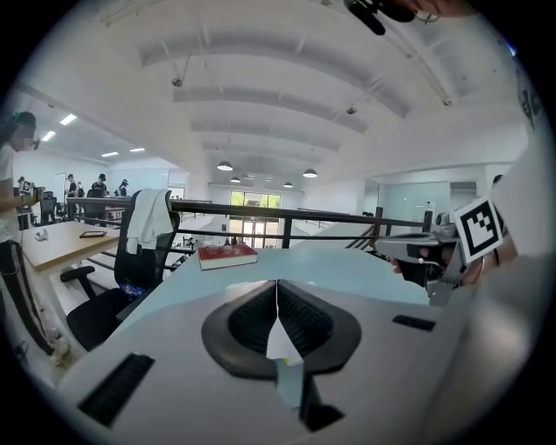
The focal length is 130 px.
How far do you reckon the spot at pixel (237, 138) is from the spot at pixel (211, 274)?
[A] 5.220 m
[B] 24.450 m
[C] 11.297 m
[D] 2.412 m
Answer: A
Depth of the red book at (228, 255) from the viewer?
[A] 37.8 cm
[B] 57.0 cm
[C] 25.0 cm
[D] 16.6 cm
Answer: B
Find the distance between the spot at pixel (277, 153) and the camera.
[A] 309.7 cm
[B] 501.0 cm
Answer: B
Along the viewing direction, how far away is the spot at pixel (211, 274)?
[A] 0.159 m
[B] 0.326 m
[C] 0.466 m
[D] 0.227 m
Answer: C
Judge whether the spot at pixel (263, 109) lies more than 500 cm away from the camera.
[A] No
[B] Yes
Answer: A
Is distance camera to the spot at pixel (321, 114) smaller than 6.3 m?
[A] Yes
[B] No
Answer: A
